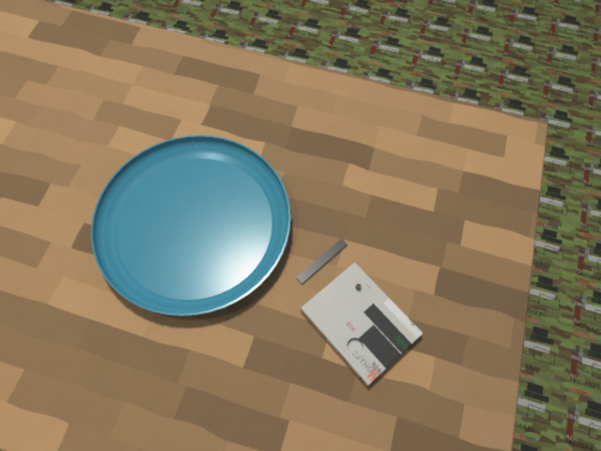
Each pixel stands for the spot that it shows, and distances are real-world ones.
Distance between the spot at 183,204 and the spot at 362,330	29 centimeters
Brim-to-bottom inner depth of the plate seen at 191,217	2 centimeters
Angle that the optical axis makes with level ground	66°
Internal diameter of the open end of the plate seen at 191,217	25 centimeters
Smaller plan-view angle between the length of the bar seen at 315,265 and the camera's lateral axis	42°
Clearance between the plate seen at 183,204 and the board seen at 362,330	5 centimeters
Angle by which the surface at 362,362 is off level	0°
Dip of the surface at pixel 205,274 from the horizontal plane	0°
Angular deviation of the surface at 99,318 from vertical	90°
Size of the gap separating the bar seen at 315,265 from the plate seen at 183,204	3 centimeters
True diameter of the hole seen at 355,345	2 centimeters
